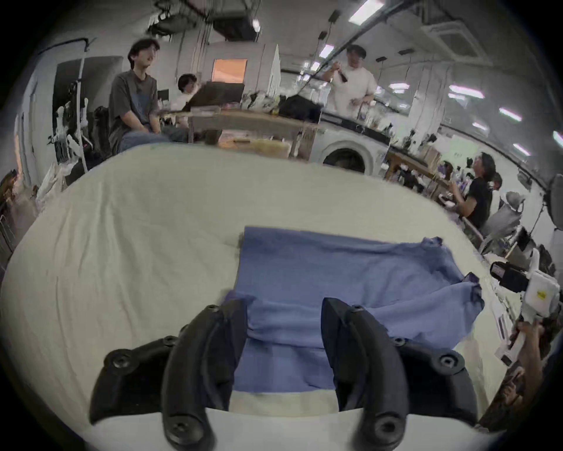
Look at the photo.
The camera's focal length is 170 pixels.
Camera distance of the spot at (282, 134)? 38.4 inches
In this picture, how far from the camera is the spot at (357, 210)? 18.2 inches
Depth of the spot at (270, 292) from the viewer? 8.6 inches
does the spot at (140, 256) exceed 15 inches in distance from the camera No
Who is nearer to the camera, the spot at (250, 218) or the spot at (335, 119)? The spot at (250, 218)
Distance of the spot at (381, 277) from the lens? 10.4 inches
